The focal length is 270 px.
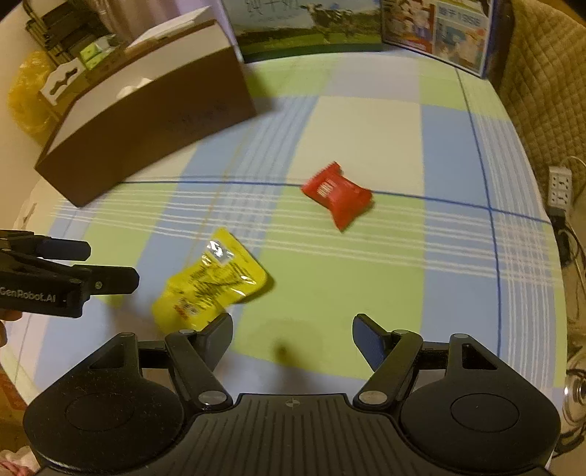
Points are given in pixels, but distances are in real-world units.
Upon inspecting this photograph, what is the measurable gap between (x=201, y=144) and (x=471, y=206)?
0.350 metres

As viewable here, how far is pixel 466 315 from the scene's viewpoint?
19.2cm

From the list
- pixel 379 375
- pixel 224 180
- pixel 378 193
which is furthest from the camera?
pixel 224 180

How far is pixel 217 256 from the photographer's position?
0.810 ft

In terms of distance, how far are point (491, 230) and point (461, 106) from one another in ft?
0.707

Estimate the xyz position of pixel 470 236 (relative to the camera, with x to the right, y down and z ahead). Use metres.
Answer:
(0.169, -0.017, 0.220)

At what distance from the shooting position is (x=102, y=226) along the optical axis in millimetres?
325

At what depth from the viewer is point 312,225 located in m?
0.258

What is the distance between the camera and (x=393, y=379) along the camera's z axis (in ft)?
0.214

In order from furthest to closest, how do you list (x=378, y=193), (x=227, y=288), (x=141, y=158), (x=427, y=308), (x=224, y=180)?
(x=141, y=158), (x=224, y=180), (x=378, y=193), (x=227, y=288), (x=427, y=308)

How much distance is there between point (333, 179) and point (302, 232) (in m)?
0.059

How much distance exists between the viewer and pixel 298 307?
225mm

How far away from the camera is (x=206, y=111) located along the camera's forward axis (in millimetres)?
319

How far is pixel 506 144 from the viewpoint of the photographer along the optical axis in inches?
10.15

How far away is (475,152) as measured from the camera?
0.260 metres

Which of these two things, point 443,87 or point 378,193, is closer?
point 378,193

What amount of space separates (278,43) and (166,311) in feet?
1.622

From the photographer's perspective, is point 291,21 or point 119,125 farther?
point 291,21

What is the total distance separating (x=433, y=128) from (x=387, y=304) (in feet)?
0.775

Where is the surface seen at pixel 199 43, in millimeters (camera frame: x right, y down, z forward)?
(-183, -412, 396)

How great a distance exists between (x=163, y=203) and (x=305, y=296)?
0.219 m

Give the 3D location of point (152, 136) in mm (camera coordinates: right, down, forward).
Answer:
(-193, -162, 317)
